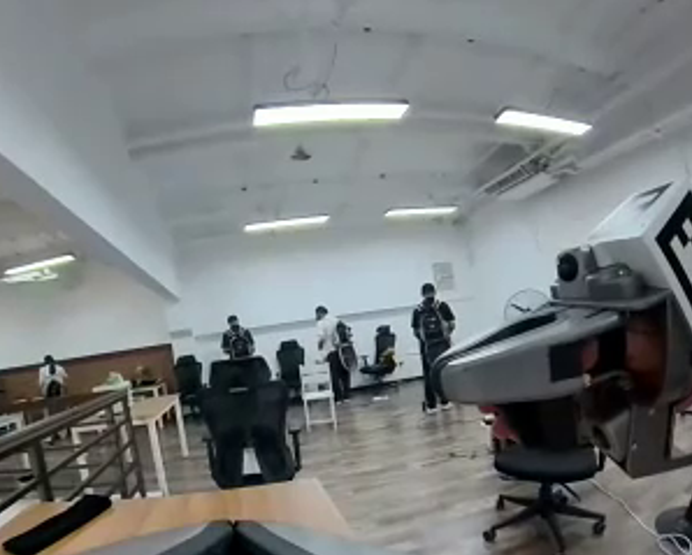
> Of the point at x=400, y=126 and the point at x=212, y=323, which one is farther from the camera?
The point at x=212, y=323.
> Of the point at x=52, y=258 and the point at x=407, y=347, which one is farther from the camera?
The point at x=407, y=347.
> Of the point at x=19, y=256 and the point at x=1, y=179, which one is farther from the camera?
The point at x=19, y=256.
